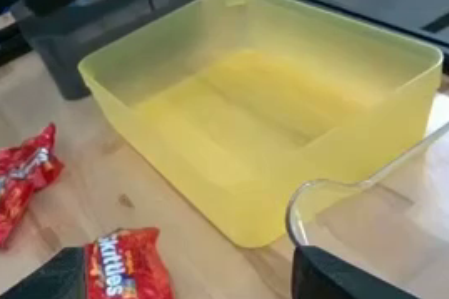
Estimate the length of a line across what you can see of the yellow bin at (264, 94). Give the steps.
Physical span ≈ 19.4 cm
Opposite edges: (154, 166), (364, 23)
Apparent span = √((364 - 154)² + (166 - 23)²) = 254 px
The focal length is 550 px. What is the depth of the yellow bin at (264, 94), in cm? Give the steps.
Depth = focal length × physical span / apparent span = 550 × 19.4 / 254 = 42.0 cm
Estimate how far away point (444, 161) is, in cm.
36.5
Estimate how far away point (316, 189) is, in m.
0.35
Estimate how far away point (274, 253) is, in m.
0.34
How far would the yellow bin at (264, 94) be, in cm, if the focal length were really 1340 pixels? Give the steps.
Depth = focal length × physical span / apparent span = 1340 × 19.4 / 254 = 102.3 cm
